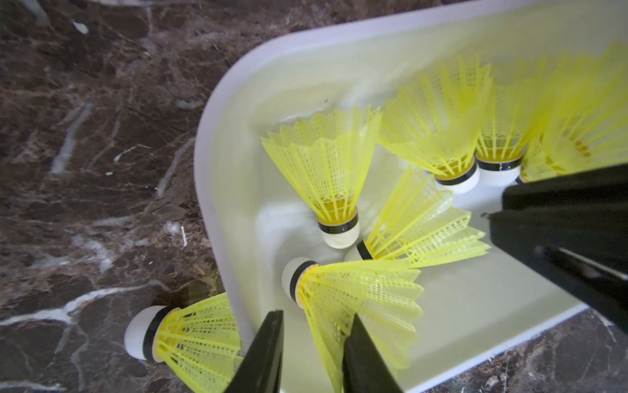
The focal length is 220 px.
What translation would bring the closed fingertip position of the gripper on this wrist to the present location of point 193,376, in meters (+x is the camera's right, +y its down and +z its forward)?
(-0.063, 0.040, 0.022)

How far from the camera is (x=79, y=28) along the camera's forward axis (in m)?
0.118

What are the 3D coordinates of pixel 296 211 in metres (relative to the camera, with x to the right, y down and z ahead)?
(-0.010, 0.010, 0.151)

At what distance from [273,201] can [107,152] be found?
0.100 meters

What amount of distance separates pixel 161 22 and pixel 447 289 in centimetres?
24.5

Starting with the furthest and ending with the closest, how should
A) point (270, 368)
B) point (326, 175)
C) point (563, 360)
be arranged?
1. point (563, 360)
2. point (326, 175)
3. point (270, 368)

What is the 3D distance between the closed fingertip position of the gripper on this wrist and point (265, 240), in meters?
0.065

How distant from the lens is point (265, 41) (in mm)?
137

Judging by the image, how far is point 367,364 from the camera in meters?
0.065

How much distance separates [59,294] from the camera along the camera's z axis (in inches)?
5.18

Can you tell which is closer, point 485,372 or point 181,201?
point 181,201

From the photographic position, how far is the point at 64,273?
13.1cm

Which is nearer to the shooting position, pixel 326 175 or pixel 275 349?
pixel 275 349

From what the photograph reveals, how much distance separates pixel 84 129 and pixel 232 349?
14.3cm

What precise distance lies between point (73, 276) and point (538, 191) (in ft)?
0.775

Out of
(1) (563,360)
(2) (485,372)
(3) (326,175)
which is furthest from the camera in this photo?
(1) (563,360)

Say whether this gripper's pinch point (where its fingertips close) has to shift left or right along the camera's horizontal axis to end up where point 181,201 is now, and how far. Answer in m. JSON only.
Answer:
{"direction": "left", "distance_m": 0.082}

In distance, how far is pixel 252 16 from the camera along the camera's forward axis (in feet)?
0.440

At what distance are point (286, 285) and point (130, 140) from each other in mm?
124

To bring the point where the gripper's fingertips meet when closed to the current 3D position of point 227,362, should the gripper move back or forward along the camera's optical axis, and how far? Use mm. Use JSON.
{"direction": "forward", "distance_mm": 24}

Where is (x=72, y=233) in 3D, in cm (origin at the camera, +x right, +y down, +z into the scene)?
(-14.1, 2.0, 12.9)

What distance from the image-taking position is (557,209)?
0.235 feet

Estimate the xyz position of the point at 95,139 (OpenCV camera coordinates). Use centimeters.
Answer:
(-12.4, -3.1, 12.6)

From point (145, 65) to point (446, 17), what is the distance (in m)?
0.155

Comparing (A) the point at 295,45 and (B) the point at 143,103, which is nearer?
(A) the point at 295,45

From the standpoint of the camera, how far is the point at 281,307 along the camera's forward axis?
0.146 metres

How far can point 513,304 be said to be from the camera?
0.137m
